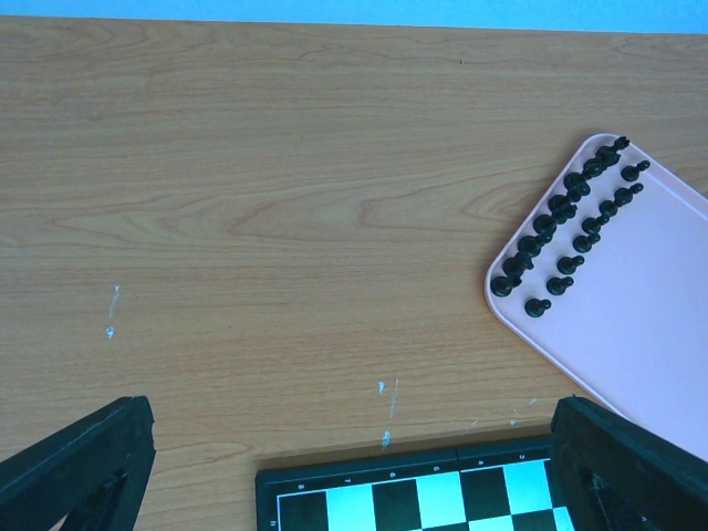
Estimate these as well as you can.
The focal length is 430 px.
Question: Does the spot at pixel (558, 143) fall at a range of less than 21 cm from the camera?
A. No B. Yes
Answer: A

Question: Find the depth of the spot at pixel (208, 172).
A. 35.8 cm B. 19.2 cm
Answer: A

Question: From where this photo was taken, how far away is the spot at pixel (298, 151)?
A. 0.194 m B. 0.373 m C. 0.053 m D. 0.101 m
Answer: B

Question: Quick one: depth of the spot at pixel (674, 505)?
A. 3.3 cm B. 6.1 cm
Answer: B

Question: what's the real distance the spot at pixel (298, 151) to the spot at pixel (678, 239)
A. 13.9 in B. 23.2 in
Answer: A

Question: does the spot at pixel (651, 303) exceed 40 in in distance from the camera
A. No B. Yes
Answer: A

